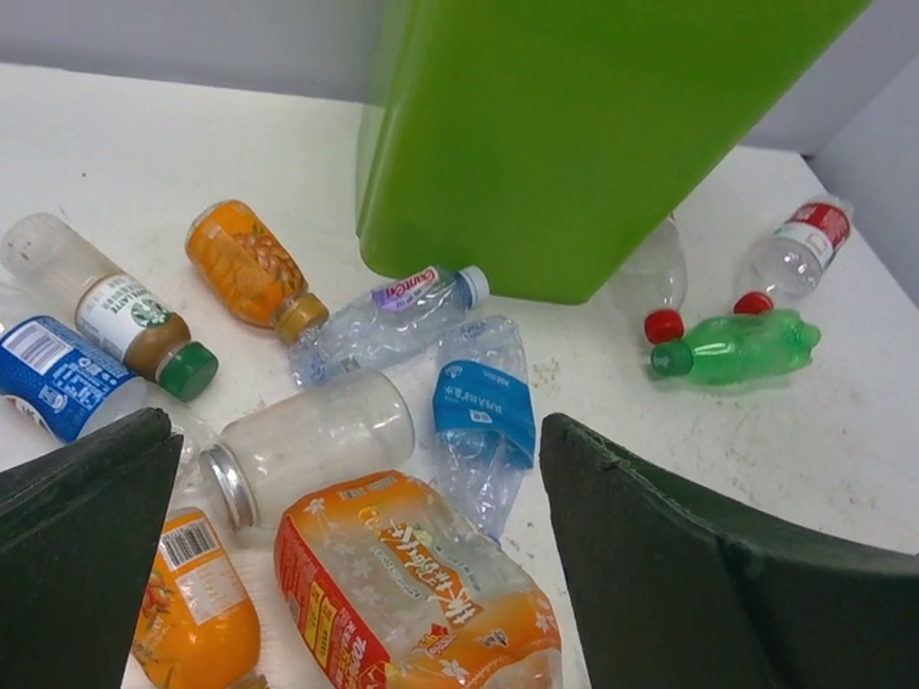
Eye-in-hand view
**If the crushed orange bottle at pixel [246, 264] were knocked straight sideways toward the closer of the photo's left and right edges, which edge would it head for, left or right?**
left

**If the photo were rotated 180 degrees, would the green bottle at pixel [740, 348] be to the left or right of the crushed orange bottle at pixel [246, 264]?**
left

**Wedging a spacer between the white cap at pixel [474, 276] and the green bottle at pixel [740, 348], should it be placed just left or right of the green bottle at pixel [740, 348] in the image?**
left

